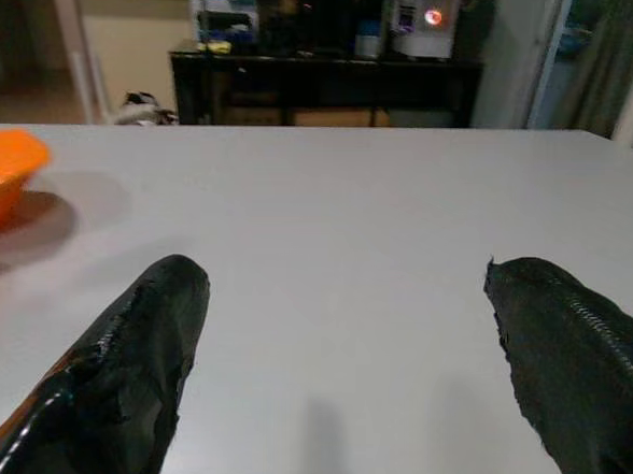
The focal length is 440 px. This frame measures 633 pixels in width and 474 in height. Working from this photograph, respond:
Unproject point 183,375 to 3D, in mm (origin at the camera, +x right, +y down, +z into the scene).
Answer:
(-27, 28, 88)

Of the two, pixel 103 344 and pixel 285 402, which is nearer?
pixel 103 344

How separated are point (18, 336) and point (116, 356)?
0.264 metres

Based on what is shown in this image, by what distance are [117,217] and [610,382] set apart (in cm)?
42.5

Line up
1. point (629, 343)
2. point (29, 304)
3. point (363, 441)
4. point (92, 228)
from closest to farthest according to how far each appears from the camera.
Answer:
point (629, 343)
point (363, 441)
point (29, 304)
point (92, 228)

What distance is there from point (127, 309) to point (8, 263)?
0.343 meters

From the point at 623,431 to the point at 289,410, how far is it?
0.190m

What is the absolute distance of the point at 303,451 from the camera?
0.209 m

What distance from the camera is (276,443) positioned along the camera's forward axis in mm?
213

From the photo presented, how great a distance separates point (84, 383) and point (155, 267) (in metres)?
0.032

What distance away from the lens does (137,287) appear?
0.079 m

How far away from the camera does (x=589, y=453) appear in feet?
0.222

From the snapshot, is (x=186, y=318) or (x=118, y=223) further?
(x=118, y=223)

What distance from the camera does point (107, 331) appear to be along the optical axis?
0.218ft

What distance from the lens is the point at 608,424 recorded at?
0.208ft

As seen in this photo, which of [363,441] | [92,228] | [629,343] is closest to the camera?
[629,343]

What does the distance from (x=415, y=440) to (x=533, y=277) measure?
16.2 cm

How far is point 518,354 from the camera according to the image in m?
0.088

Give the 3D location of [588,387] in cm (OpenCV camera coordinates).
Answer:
(4.2, 2.3, 6.7)

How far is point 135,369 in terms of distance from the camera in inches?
2.63

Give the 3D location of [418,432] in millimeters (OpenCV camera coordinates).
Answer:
(51, 99, 220)

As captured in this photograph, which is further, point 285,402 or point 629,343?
point 285,402

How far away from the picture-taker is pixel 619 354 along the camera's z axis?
0.063m
